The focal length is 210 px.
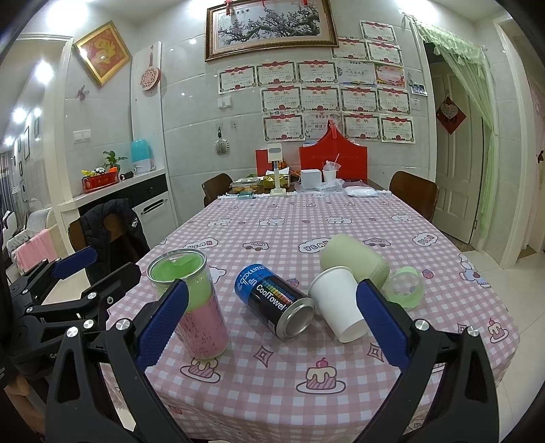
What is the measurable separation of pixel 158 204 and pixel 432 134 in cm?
216.4

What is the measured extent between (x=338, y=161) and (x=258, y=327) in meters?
1.09

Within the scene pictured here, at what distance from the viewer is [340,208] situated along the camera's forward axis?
712 mm

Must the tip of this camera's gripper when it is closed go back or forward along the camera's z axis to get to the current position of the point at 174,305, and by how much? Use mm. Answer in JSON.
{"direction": "back", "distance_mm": 39}

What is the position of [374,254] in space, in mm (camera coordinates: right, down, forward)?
(160, 49, 298)

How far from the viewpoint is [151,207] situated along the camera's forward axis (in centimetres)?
136.8

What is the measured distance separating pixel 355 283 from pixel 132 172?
1605 mm

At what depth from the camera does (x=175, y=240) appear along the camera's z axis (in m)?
0.57

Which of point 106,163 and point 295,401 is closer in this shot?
point 295,401

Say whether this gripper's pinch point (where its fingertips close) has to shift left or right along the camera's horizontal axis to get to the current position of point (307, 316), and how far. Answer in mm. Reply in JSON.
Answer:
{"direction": "right", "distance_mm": 44}

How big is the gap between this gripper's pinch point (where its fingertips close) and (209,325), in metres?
0.13

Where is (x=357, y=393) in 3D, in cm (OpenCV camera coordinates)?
(9.3, 18.6, 15.8)

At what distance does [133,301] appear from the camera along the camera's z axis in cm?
31.9

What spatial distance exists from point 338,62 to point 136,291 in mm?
1614

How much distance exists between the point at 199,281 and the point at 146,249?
1.06m

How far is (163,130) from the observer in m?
1.42

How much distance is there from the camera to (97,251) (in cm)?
74.4

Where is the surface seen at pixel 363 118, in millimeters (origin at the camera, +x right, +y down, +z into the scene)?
(625, -705, 1209)

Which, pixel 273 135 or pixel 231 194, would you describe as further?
pixel 273 135

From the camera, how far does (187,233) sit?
24.02 inches

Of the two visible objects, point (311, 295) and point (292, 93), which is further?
point (292, 93)

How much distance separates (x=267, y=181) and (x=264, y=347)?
90.1 cm

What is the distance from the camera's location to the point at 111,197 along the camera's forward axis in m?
1.00

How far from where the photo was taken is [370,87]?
1110 mm

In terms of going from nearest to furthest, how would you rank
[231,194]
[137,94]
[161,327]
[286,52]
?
1. [161,327]
2. [231,194]
3. [286,52]
4. [137,94]

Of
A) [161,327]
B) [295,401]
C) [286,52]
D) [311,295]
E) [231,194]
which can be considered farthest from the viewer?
[286,52]

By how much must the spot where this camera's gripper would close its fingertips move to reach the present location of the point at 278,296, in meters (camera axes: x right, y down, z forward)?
(0.007, 0.054, 0.115)
